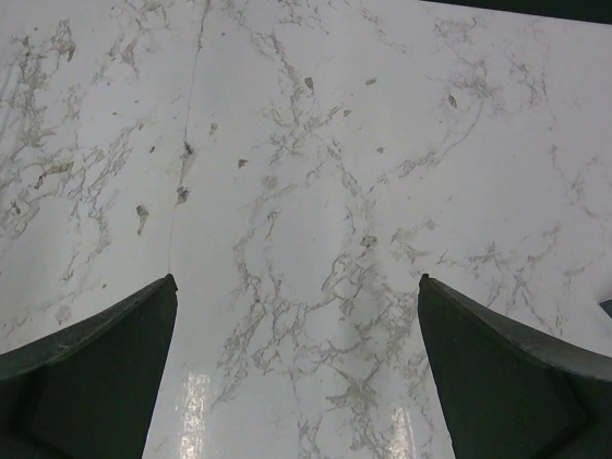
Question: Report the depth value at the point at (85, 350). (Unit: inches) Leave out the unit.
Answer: 3.4

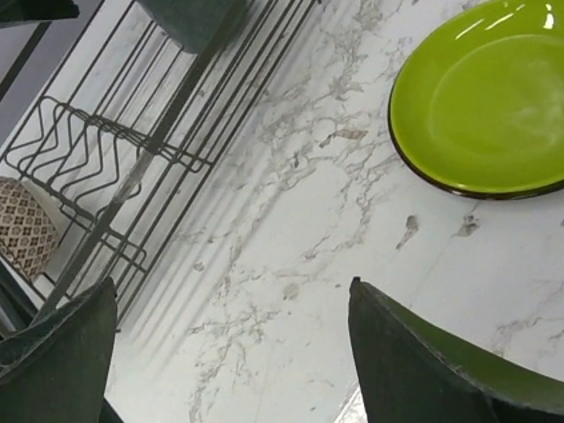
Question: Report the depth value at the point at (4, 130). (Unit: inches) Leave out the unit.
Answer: 28.4

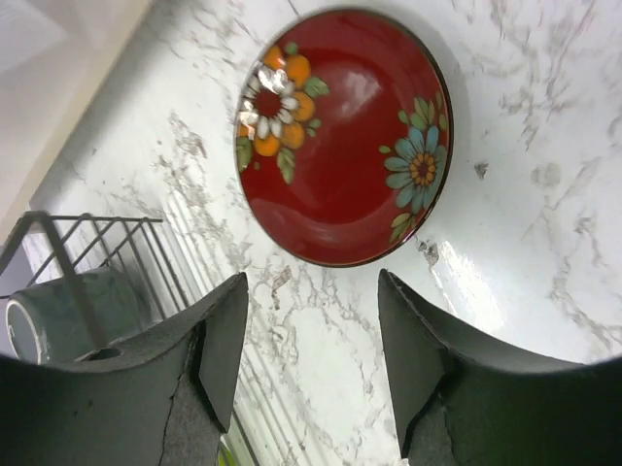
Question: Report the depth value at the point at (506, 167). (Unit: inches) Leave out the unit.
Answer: 8.0

